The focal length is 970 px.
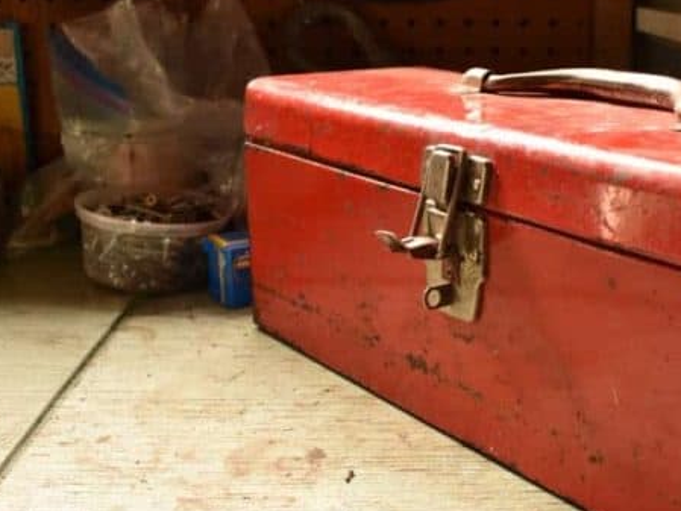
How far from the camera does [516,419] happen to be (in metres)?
0.59

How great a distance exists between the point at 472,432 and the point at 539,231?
0.51ft

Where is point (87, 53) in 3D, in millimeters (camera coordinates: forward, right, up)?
(1033, -263, 211)

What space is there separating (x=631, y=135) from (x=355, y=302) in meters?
0.25

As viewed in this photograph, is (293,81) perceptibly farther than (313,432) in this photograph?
Yes

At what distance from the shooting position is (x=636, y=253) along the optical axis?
50 centimetres

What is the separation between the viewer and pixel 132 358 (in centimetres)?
79

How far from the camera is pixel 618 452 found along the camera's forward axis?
529 millimetres

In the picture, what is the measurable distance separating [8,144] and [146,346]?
1.41ft

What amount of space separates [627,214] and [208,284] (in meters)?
0.52

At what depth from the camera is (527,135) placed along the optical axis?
56 cm

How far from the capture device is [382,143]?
658 mm

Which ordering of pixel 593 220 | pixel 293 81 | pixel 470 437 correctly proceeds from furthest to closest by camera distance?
pixel 293 81, pixel 470 437, pixel 593 220

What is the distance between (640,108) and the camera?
0.65 meters

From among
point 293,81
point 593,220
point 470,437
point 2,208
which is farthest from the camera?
point 2,208

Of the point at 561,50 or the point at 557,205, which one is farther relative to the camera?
the point at 561,50

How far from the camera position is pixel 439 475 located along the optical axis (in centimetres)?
60

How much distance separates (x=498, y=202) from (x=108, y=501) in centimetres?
29

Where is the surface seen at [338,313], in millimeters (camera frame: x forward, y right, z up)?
(734, -1, -43)

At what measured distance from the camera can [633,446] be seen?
20.4 inches

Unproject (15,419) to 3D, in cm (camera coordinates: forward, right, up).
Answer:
(70, -23, -11)

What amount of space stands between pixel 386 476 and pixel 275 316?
9.4 inches

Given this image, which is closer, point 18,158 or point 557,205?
point 557,205
